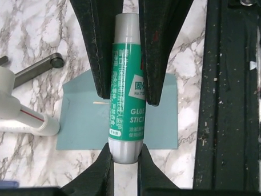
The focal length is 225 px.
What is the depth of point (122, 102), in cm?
11.0
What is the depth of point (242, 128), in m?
0.34
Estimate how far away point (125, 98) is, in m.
0.11
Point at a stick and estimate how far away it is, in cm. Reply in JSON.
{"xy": [124, 149], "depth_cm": 11.6}
